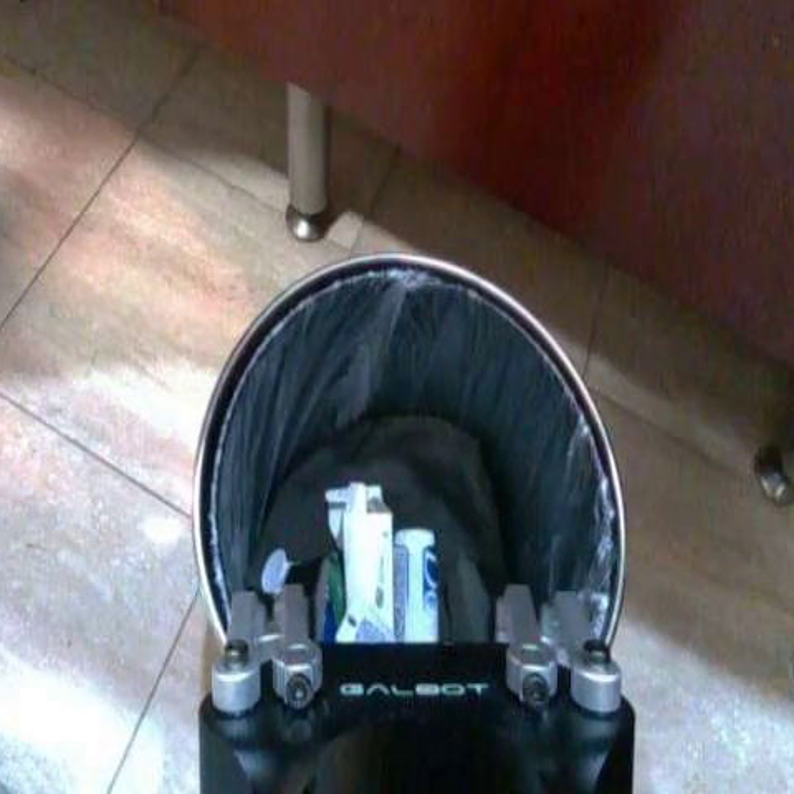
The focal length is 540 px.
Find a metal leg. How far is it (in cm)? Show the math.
Location: (308, 161)
Edge pixels: (286, 162), (328, 162)
Size in the image = 328 − 286 = 42 px
Actual size ≈ 4.7 cm
Depth = focal length × actual size ÷ size in the image = 540 × 4.7 ÷ 42 = 60.4 cm
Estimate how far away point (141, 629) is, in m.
0.505
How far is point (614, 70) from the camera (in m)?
0.368
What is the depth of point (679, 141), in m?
0.379
